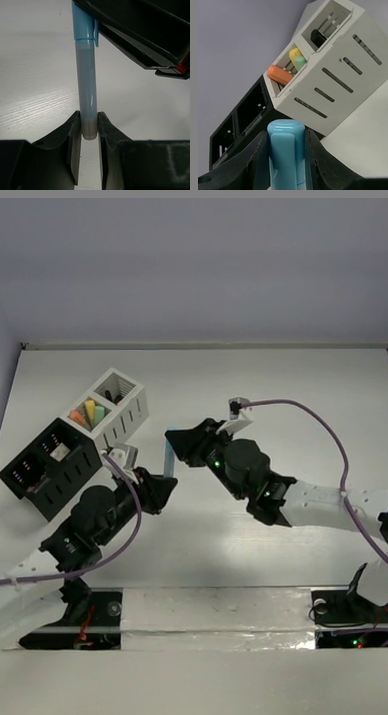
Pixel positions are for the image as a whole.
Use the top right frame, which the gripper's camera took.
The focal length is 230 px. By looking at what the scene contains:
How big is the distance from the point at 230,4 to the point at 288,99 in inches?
16.01

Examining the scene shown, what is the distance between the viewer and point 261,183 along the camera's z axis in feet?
0.336

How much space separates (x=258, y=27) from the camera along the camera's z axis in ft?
2.236

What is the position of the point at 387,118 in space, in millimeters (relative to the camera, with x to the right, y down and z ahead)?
(145, 36, 350)

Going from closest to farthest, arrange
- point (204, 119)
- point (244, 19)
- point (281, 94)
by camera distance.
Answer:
point (281, 94) < point (204, 119) < point (244, 19)

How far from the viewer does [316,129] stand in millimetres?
407

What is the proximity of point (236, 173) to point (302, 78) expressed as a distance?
0.862ft

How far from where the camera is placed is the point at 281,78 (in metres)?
0.408

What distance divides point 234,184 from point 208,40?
1.946 ft

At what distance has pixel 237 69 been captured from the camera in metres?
0.651

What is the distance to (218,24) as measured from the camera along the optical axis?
0.614 meters

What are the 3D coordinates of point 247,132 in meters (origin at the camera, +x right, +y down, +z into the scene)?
(-0.075, 0.063, 0.379)

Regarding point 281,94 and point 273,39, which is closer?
point 281,94

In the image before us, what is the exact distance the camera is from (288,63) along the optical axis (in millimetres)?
425

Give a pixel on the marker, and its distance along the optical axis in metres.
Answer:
[287, 164], 0.135 metres

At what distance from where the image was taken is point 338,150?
15.36 inches

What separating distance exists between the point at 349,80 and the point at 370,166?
0.135 m

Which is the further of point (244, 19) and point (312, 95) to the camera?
point (244, 19)
